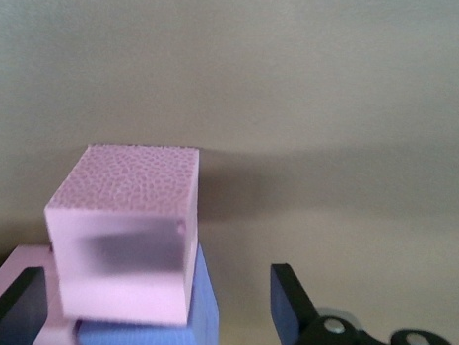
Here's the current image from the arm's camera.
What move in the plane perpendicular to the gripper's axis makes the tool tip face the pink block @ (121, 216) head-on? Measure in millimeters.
To line the gripper up with the pink block @ (121, 216), it should move 15 mm left and 25 mm up.
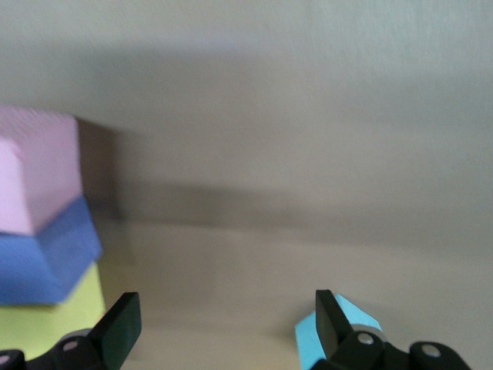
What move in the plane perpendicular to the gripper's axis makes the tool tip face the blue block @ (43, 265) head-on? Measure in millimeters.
To line the gripper up with the blue block @ (43, 265), it should move 125 mm left and 3 mm up.
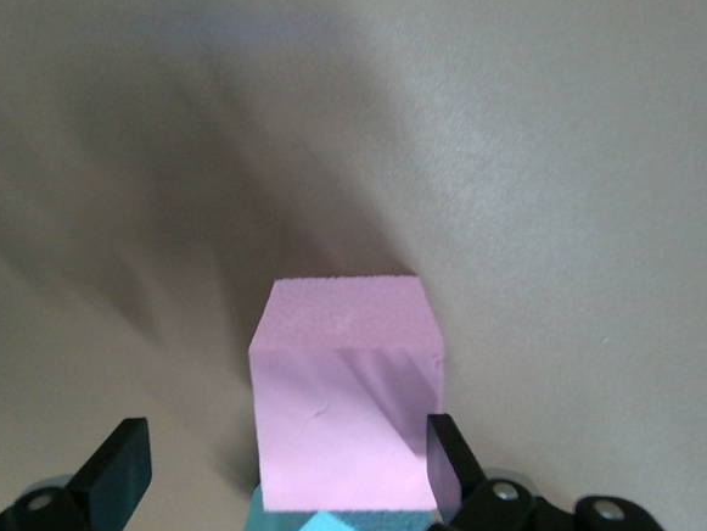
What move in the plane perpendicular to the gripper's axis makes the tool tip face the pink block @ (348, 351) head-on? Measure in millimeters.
To line the gripper up with the pink block, it should move 19 mm right and 33 mm up.
